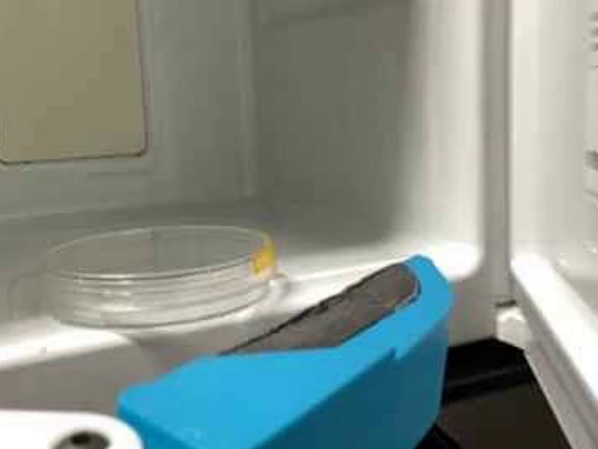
Prompt: Estimate the camera's range to the petri dish located at (156,285).
(A) 27 cm (B) 14 cm
Response: A

Prompt: Estimate the camera's range to the spot at (506,106).
(A) 23 cm (B) 32 cm
Response: B

Prompt: Estimate the camera's range to the spot at (121,206).
(A) 53 cm (B) 12 cm (C) 20 cm (D) 33 cm
Response: A

Prompt: Estimate the camera's range to the spot at (154,180).
(A) 25 cm (B) 36 cm (C) 53 cm
Response: C

